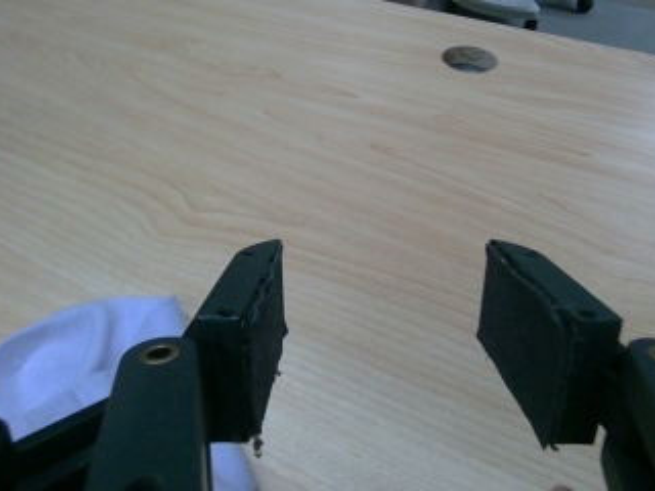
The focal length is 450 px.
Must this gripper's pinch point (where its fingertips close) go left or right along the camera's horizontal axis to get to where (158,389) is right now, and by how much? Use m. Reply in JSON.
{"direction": "left", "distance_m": 0.036}

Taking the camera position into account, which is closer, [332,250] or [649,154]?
[332,250]

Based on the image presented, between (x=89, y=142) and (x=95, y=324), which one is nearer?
(x=95, y=324)

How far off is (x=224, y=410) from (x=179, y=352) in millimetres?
14

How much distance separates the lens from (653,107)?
1.101ft

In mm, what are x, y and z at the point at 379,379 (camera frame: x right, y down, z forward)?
(24, 60, 198)

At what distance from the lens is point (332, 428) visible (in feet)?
0.607

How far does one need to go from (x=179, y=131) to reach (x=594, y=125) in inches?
12.03

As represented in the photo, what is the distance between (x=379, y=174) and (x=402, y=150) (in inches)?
1.23

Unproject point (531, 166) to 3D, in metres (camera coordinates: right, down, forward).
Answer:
(0.136, -0.053, 0.291)

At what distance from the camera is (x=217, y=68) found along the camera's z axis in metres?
0.384

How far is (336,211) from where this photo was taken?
268 mm

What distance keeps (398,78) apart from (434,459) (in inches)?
11.69

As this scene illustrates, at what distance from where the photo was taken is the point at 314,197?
10.90 inches

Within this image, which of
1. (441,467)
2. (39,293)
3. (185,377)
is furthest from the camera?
(39,293)

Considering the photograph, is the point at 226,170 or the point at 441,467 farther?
the point at 226,170

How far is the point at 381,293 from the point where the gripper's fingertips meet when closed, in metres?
0.119

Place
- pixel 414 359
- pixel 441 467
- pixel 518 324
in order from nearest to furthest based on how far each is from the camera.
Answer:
pixel 518 324 < pixel 441 467 < pixel 414 359

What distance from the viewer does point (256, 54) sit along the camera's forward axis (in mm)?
401

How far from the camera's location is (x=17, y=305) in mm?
230

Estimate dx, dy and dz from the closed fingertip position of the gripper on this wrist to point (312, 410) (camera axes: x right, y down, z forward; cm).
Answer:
(-2.0, 6.4, 7.8)

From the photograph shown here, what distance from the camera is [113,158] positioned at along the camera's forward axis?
0.307 m

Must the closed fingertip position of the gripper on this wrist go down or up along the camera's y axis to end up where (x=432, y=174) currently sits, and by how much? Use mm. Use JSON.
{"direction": "up", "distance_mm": 53}

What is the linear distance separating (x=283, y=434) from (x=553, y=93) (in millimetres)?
330

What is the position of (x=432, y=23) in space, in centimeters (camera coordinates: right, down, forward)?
(10.5, -22.2, 43.7)

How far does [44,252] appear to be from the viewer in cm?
25.4

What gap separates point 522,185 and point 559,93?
0.127 metres
